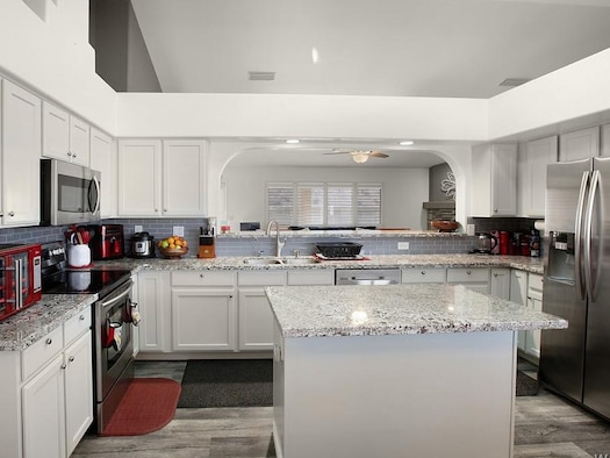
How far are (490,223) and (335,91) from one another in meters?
2.57

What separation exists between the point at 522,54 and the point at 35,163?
4.48 metres

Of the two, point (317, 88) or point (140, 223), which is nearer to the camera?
point (140, 223)

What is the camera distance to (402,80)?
197 inches

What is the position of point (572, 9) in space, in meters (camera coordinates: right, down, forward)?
(2.18, -1.79, 3.34)

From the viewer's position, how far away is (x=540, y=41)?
3.90 m

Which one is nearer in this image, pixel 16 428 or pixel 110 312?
pixel 16 428

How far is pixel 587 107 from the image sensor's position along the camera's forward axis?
286 centimetres

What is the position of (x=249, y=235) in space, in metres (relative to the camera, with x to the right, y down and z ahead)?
(-0.58, 0.07, 4.09)

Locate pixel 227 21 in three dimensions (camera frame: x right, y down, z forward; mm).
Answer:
(-693, -1838, 3493)

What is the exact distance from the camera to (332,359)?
5.96 feet

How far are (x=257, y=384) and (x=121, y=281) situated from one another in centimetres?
129

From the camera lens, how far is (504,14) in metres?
3.38

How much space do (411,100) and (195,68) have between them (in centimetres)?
249

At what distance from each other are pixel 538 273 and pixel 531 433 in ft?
4.51

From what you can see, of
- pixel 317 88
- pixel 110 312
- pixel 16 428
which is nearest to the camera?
pixel 16 428

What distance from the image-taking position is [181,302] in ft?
11.3

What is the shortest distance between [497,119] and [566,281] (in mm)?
1689

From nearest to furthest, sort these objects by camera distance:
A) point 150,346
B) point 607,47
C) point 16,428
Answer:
point 16,428 < point 150,346 < point 607,47

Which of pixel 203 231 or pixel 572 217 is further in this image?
pixel 203 231

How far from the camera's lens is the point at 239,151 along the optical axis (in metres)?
3.99

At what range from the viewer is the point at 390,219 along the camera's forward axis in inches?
414

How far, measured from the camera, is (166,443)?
228 centimetres
